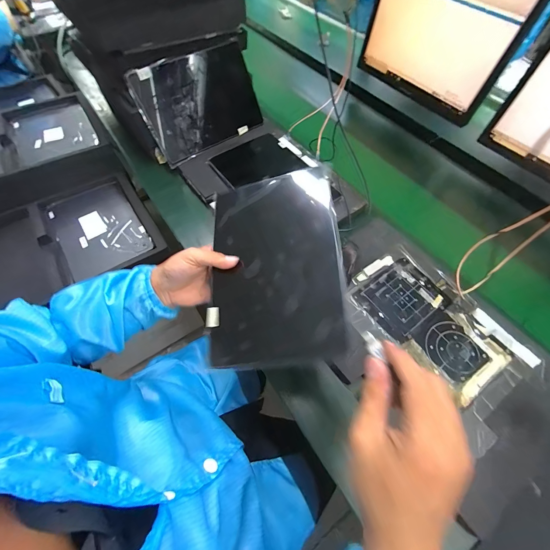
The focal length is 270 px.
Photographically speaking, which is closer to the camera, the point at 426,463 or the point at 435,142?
the point at 426,463

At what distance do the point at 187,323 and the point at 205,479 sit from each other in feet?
2.449

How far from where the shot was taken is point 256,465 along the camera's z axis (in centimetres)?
49.6

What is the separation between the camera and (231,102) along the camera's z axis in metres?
1.117

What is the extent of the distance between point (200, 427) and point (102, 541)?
20.5cm

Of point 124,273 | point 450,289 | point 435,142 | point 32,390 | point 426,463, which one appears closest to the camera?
point 426,463

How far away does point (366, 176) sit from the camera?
0.773 meters

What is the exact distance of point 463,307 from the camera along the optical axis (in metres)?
0.432

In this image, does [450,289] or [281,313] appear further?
[450,289]

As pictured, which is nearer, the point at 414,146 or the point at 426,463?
the point at 426,463

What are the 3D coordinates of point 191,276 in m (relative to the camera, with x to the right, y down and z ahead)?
(-0.113, 0.002, 0.363)

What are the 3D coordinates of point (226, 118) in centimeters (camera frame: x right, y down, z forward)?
(-21.6, -69.3, 119.0)

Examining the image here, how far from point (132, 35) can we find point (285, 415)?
916 mm

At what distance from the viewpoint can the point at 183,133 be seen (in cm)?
126.8

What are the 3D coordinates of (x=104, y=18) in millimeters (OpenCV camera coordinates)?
(-317, -476, 497)

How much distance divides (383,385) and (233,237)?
0.831 feet

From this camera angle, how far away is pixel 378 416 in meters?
0.206

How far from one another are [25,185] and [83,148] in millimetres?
153

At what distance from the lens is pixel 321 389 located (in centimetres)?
39.4

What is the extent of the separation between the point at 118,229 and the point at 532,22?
3.051 ft

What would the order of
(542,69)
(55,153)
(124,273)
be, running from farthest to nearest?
(55,153) → (542,69) → (124,273)

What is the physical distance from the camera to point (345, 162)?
749 mm

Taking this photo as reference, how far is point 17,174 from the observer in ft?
1.950
